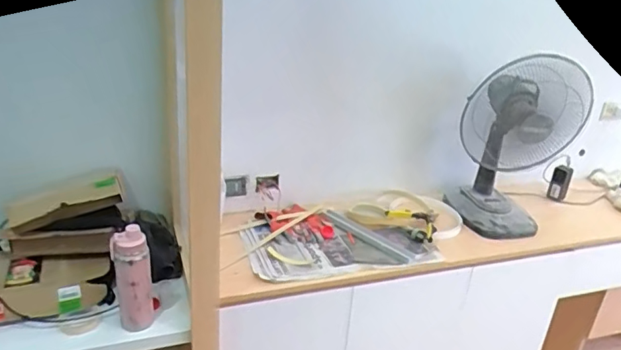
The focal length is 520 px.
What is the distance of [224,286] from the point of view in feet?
4.468

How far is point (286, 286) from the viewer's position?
55.98 inches

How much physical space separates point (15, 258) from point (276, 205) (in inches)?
32.19

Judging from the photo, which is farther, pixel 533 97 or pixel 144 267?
pixel 533 97

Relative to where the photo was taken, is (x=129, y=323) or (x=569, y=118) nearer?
(x=129, y=323)

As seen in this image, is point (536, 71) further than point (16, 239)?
Yes

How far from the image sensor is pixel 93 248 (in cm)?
130.2

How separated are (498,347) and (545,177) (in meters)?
0.696

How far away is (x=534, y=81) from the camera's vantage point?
1.733 metres

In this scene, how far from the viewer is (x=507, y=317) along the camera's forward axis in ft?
6.169

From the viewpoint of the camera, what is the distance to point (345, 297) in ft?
5.254

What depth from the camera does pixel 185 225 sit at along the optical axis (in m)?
1.505

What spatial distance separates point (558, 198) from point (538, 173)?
197 millimetres

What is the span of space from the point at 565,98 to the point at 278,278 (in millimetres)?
1134

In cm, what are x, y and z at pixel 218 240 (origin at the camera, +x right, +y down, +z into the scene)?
(-26.1, 18.6, 147.4)

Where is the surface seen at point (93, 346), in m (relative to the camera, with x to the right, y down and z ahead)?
(-0.504, 0.398, 1.215)

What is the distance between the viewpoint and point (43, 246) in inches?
49.96

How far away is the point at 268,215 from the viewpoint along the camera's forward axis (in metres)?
1.745

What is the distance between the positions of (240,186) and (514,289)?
1.009 metres

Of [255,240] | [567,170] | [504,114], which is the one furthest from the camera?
[567,170]

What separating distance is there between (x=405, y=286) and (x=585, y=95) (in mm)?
879

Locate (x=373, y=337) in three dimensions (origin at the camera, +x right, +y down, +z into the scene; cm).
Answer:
(21.4, 55.5, 179.0)

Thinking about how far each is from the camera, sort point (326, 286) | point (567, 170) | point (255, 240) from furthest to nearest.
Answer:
point (567, 170) > point (255, 240) > point (326, 286)
